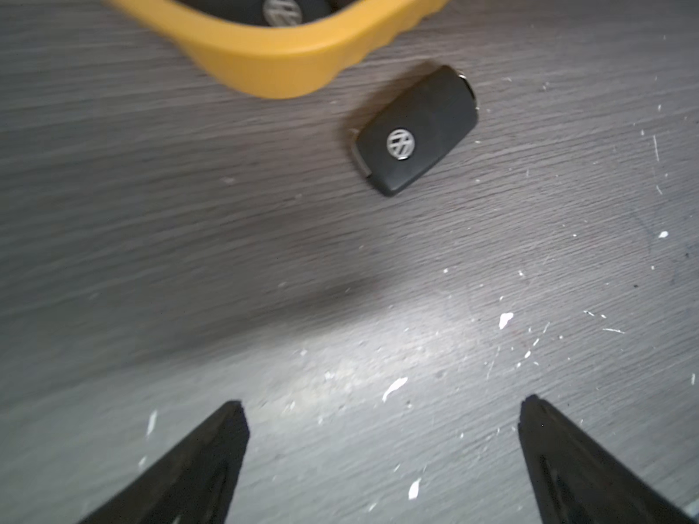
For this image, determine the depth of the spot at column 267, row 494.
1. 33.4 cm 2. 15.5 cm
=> 2.
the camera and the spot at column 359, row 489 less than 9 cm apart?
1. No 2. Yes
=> 1.
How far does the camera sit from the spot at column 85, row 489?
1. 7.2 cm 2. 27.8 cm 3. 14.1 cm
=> 3.
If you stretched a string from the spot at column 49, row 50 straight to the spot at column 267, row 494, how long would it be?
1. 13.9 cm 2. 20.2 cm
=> 2.
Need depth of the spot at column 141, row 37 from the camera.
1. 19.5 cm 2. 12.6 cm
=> 2.
